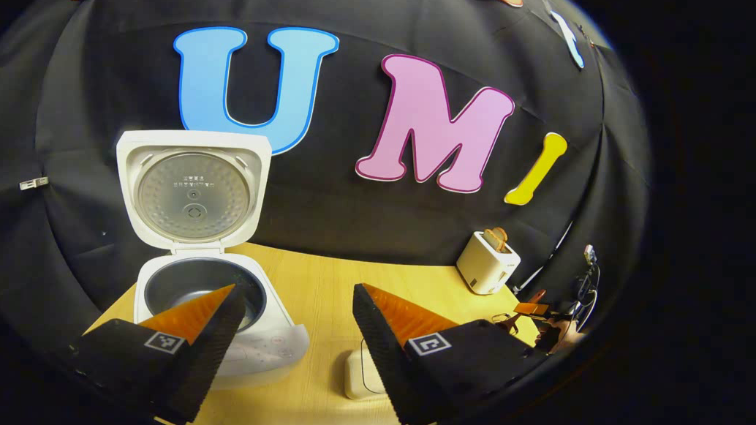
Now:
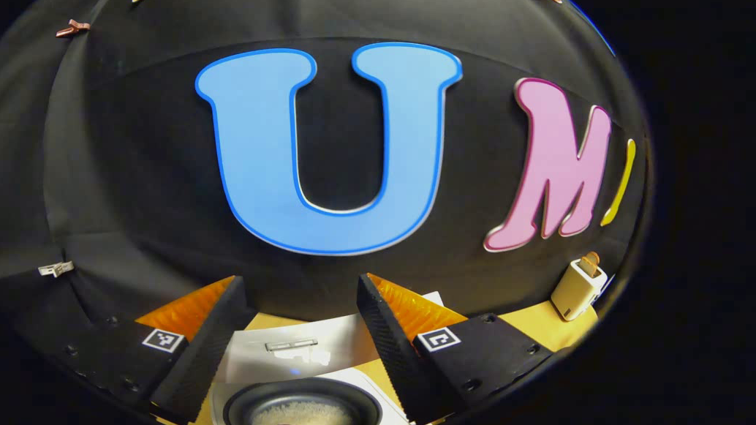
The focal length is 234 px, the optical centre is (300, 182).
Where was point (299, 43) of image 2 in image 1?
[239, 24]
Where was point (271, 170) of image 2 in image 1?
[210, 99]
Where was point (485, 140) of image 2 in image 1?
[351, 90]
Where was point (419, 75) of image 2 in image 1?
[307, 47]
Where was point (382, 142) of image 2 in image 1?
[278, 85]
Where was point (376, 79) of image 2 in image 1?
[279, 48]
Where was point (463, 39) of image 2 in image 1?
[351, 27]
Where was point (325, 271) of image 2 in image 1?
hidden
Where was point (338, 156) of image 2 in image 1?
[250, 92]
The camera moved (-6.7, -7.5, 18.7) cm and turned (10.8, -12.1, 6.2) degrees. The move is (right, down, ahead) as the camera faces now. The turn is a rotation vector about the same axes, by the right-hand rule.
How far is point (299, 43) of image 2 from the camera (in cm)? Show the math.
In image 1: (239, 24)
Lens distortion: too large to triangulate
Depth: about 23.9 cm
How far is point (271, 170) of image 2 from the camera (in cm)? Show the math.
In image 1: (210, 99)
Lens distortion: too large to triangulate
Depth: about 30.2 cm
